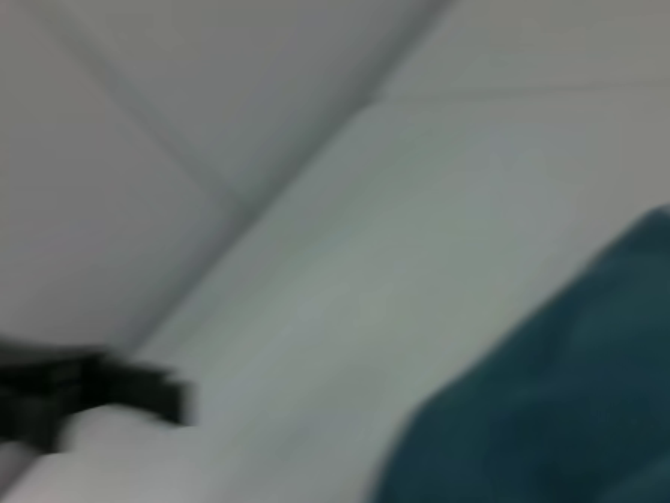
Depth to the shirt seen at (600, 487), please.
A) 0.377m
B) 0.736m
A)
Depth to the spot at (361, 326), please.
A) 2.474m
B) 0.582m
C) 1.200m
B)
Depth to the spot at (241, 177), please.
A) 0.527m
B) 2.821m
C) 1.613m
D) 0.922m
D)
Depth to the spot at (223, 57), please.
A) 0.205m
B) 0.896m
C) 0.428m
B)
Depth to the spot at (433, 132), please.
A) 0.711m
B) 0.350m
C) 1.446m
A)
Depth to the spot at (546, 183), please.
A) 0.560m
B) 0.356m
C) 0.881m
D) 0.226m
A)
